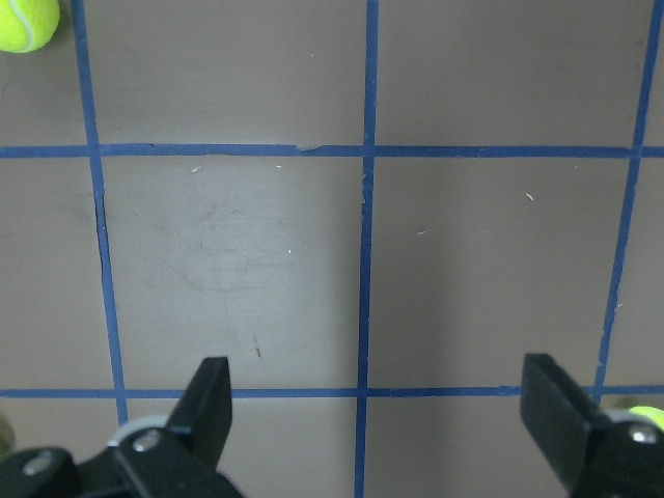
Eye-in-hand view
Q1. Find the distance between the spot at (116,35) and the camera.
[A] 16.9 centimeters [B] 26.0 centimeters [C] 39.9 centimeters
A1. [C] 39.9 centimeters

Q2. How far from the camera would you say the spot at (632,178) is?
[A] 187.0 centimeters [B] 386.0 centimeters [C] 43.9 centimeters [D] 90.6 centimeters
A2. [C] 43.9 centimeters

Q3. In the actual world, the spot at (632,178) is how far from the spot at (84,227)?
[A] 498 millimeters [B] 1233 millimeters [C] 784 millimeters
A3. [A] 498 millimeters

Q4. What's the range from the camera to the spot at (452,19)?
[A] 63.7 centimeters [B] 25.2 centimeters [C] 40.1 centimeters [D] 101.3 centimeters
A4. [C] 40.1 centimeters

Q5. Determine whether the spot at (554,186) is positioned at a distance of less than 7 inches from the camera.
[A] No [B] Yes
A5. [A] No

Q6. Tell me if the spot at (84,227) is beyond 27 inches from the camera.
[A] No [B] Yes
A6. [A] No

